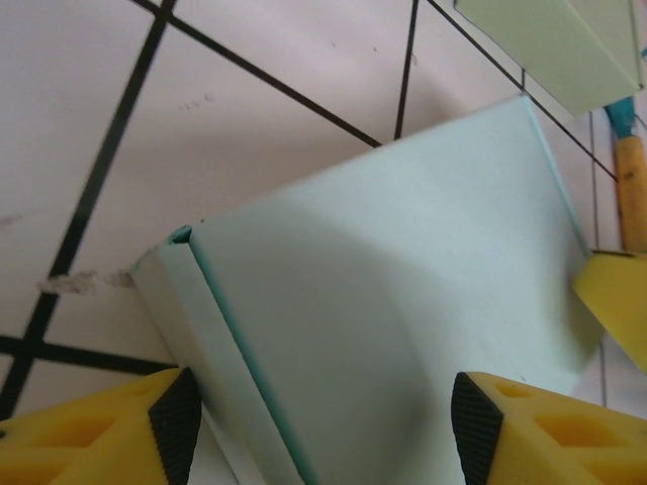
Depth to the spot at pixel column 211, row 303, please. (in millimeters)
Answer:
~75 millimeters
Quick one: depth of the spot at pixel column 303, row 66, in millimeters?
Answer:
~149 millimeters
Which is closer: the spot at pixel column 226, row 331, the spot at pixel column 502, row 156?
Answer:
the spot at pixel column 226, row 331
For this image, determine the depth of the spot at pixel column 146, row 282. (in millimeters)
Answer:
~93 millimeters
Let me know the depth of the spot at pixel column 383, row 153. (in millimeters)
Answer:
~107 millimeters
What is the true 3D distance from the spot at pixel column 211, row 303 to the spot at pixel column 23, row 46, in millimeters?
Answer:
~83 millimeters
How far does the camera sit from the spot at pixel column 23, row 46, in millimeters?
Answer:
~98 millimeters
